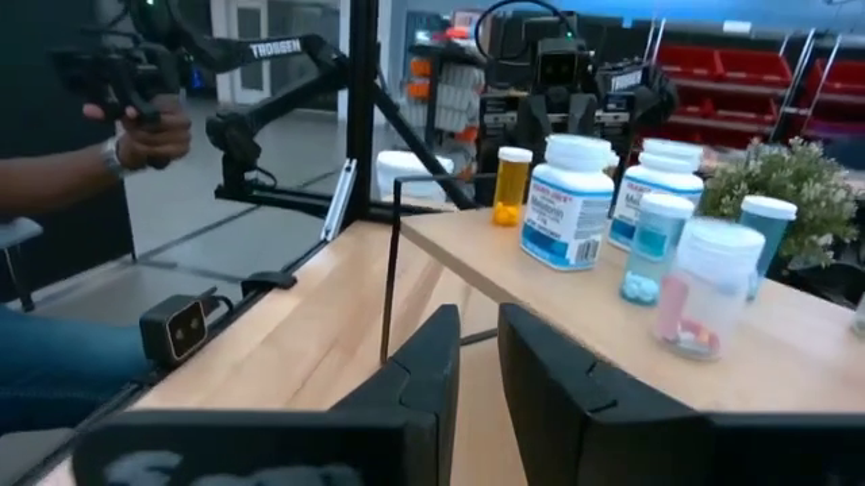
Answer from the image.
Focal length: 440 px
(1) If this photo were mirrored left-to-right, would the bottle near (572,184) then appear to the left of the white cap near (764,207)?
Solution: No
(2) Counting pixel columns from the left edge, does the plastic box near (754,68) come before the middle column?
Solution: No
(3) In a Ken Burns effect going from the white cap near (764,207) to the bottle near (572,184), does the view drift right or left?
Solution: Left
